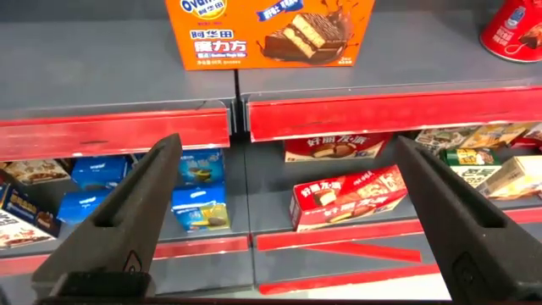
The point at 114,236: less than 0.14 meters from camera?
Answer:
Yes
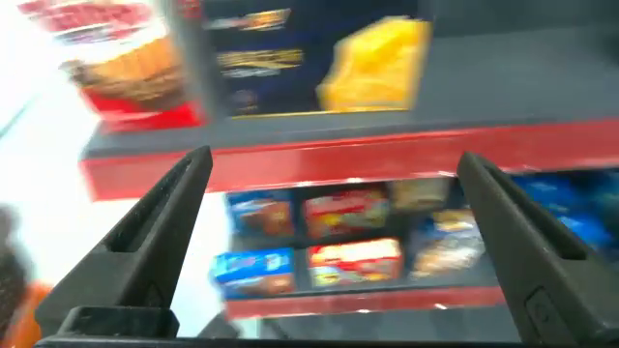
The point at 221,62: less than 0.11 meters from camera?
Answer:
No
